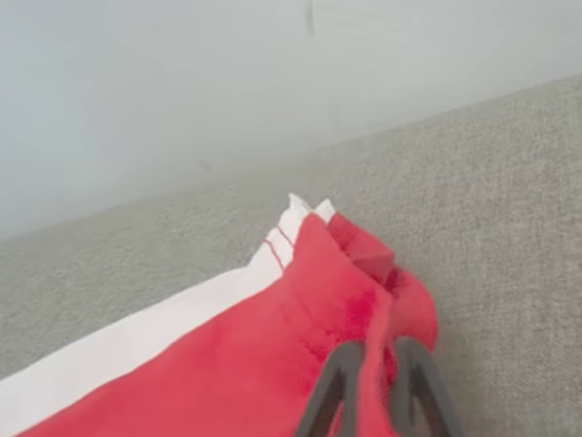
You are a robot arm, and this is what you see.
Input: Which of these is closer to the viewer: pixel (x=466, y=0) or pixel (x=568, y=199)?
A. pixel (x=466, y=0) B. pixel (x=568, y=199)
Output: B.
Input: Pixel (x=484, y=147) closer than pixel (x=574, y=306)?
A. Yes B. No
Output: B.
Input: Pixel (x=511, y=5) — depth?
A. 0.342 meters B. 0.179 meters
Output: A.
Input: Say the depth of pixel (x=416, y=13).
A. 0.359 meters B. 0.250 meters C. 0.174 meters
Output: A.
